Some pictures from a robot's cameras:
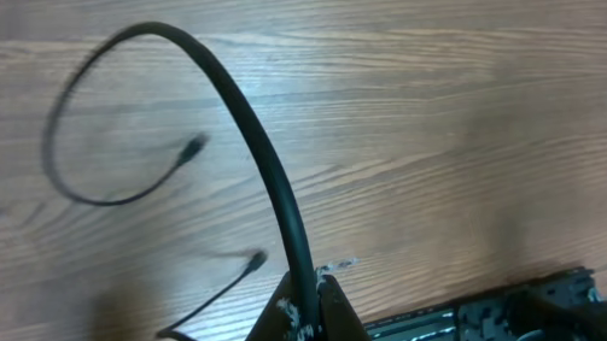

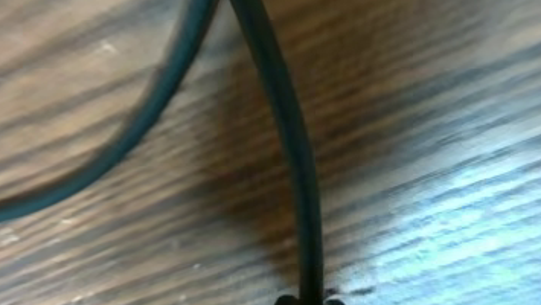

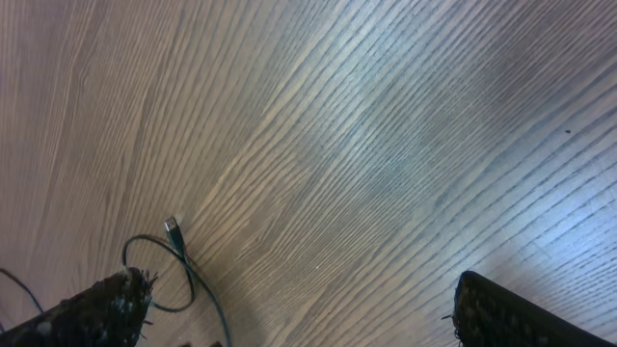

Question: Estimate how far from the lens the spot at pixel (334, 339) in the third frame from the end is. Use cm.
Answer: 6.3

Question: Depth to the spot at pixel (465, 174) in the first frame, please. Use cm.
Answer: 53.3

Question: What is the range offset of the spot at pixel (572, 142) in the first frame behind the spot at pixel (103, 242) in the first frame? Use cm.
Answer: 16.6

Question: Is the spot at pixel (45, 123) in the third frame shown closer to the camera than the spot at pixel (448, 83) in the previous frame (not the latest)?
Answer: no

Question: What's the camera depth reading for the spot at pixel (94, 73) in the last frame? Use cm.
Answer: 35.5

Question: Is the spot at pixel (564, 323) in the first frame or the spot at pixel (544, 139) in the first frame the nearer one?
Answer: spot at pixel (564, 323) in the first frame

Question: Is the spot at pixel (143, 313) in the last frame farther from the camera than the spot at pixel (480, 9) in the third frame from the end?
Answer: no

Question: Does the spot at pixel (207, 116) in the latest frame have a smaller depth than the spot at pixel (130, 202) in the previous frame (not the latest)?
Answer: no

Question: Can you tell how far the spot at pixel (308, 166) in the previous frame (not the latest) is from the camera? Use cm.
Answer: 9.4

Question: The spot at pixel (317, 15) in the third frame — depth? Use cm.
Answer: 24.8

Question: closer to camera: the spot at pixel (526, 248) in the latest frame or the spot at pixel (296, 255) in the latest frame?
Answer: spot at pixel (526, 248) in the latest frame

